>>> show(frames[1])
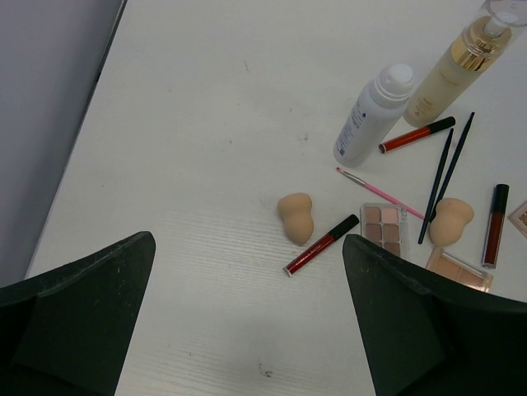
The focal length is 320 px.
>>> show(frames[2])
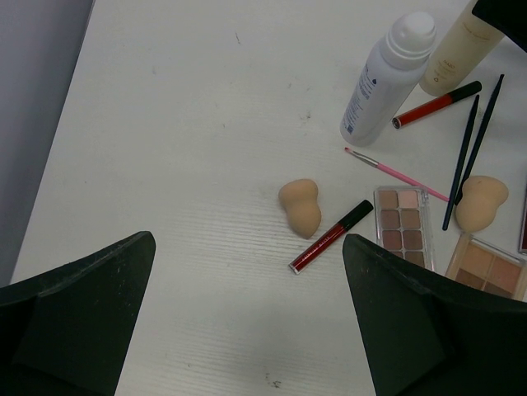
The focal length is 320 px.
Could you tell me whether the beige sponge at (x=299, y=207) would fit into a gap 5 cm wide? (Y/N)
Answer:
Y.
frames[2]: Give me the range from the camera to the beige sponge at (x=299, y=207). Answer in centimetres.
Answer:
About 30.8 cm.
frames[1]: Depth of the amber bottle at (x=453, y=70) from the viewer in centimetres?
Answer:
About 31.8 cm.
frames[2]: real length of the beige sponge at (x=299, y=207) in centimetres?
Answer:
About 5.6 cm.
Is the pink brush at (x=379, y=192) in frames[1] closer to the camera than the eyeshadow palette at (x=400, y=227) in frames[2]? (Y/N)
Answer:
N.
